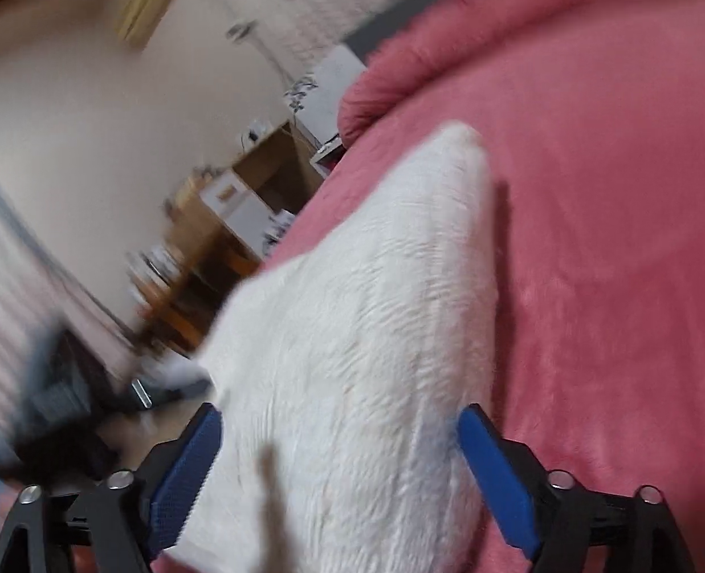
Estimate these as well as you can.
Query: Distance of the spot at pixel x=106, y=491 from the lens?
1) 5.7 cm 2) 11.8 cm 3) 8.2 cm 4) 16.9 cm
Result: 1
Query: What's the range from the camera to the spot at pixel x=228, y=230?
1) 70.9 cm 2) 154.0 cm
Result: 2
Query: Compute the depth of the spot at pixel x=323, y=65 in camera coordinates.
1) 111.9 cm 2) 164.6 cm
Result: 2
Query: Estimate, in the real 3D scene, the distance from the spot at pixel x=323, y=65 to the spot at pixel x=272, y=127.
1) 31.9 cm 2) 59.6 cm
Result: 2
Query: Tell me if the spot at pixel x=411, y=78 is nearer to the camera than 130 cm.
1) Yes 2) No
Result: 1
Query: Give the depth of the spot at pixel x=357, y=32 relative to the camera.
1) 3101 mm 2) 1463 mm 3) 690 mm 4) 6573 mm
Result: 2
